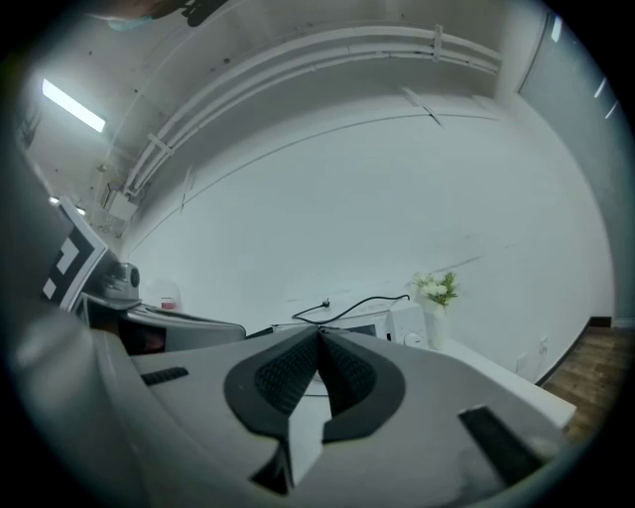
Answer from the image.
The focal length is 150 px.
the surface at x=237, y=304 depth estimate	85.8 centimetres
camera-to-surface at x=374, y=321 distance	36.3 centimetres
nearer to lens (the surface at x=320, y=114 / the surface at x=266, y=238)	The surface at x=266, y=238
